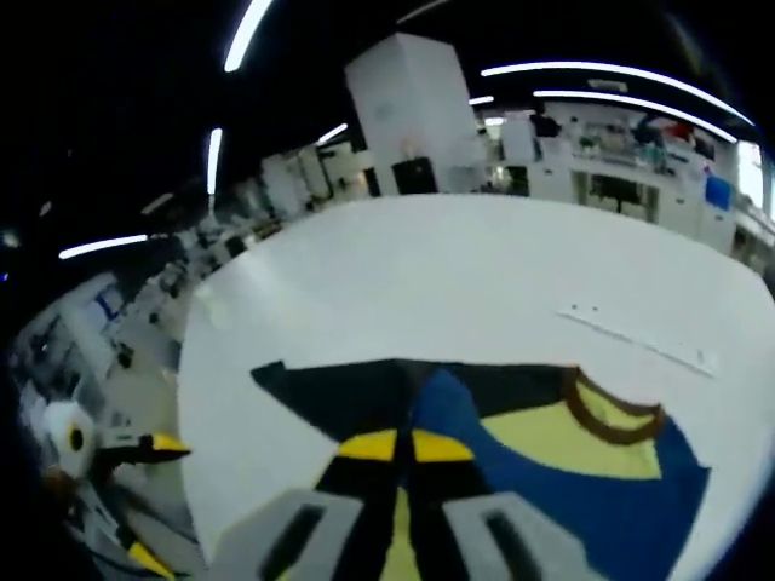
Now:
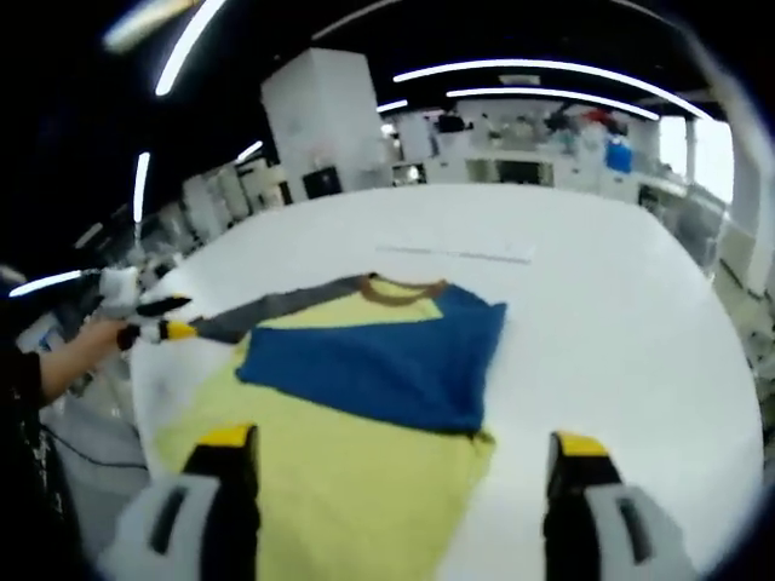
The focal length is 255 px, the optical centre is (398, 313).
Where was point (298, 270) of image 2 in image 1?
[440, 320]
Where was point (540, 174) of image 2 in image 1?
[639, 194]
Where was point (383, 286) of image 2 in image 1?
[595, 400]
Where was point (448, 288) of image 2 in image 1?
[666, 423]
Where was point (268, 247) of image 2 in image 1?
[373, 257]
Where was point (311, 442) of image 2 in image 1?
out of view
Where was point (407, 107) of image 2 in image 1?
[492, 102]
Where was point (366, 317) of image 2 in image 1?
[584, 463]
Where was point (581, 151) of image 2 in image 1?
[684, 179]
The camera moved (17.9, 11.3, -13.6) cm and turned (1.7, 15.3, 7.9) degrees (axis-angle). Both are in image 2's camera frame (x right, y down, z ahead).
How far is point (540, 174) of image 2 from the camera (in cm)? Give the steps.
Same point in image 1: (639, 194)
Lens distortion: too large to triangulate
Estimated depth: about 239.2 cm
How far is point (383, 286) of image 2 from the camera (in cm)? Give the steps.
Same point in image 1: (595, 400)
Lens distortion: too large to triangulate
Estimated depth: about 37.2 cm
